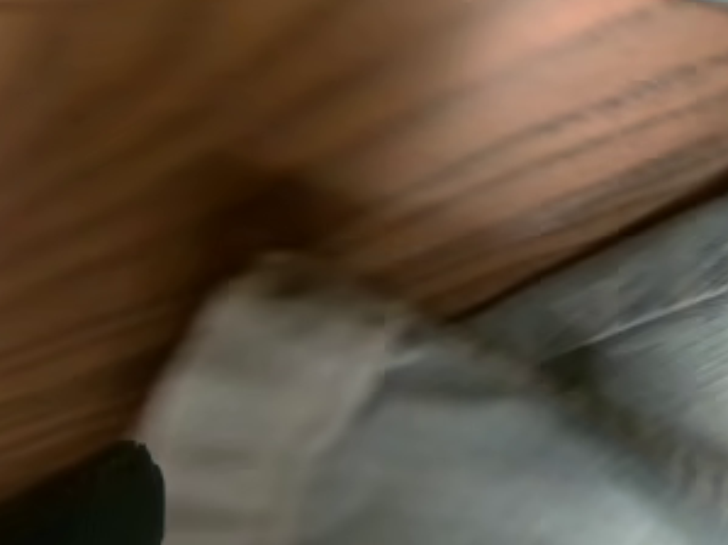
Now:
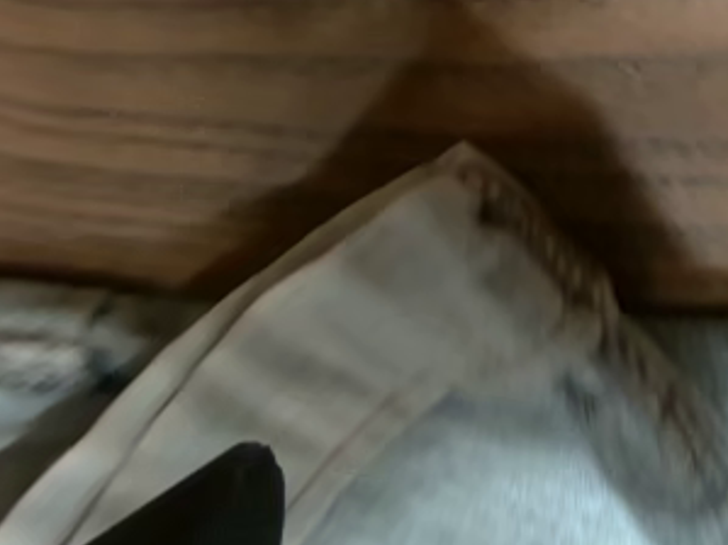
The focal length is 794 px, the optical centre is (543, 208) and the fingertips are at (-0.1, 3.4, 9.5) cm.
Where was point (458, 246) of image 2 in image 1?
[270, 321]
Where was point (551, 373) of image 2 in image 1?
[377, 374]
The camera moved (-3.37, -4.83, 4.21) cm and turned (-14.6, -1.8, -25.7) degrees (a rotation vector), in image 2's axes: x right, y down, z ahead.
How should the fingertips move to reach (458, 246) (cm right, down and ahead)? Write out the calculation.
Match in image 1: (270, 321)
Lens distortion: small
Without the rotation = (270, 321) rotated by (14.6, 1.8, 25.7) degrees = (316, -1)
Disparity in y = -1 − 246 = -247 px
Pixels from centre = -1 − 208 = -209 px
Depth = (focal length × move down − pixels from centre × move ahead) ÷ disparity = (794 × (-4.83) − (-209) × 4.21) ÷ (-247) = (-3835.02 − (-879.89)) ÷ (-247) = -2955.13 ÷ (-247) = 12.0 cm
Right of the camera = (x − centre x) × depth ÷ focal length = (458 − 543) × 12.0 ÷ 794 = -1.3 cm
Down from the camera = (y − centre y) × depth ÷ focal length = (246 − 208) × 12.0 ÷ 794 = 0.6 cm
From the fingertips = (right, down, depth) − fingertips = (-1.3, 0.6, 12.0) − (-0.1, 3.4, 9.5) = (-1.2, -2.8, 2.5) cm
If I closed now, would that point be between the fingertips? no
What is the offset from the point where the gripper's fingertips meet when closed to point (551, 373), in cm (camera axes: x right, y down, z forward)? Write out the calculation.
Match in image 1: (377, 374)
Lens distortion: small
Without the rotation = (377, 374) rotated by (14.6, 1.8, 25.7) degrees = (393, 94)
Disparity in y = 94 − 373 = -279 px
Pixels from centre = 94 − 208 = -114 px
Depth = (focal length × move down − pixels from centre × move ahead) ÷ disparity = (794 × (-4.83) − (-114) × 4.21) ÷ (-279) = (-3835.02 − (-479.94)) ÷ (-279) = -3355.08 ÷ (-279) = 12.0 cm
Right of the camera = (x − centre x) × depth ÷ focal length = (551 − 543) × 12.0 ÷ 794 = 0.1 cm
Down from the camera = (y − centre y) × depth ÷ focal length = (373 − 208) × 12.0 ÷ 794 = 2.5 cm
From the fingertips = (right, down, depth) − fingertips = (0.1, 2.5, 12.0) − (-0.1, 3.4, 9.5) = (0.2, -0.9, 2.5) cm
If I closed now, would that point be between the fingertips? no
